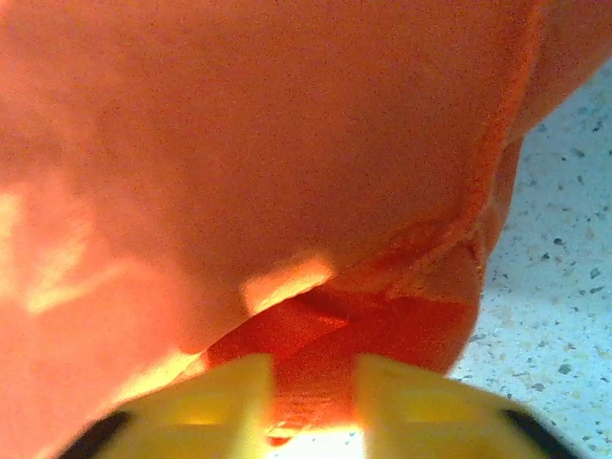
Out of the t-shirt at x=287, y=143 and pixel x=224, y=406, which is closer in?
Pixel x=224, y=406 is nearer the lens.
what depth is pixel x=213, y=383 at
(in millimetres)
Depth: 74 mm.
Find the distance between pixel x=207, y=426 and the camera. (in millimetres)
Roughly 60 mm.
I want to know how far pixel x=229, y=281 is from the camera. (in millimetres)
108 mm, roughly.
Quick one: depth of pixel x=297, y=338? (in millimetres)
About 104 mm from the camera.
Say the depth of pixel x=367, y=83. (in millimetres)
Looks like 89 mm.
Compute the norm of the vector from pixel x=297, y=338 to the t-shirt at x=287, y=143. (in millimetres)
I get 53 mm.
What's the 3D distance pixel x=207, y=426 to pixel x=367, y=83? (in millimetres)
Close to 79 mm.
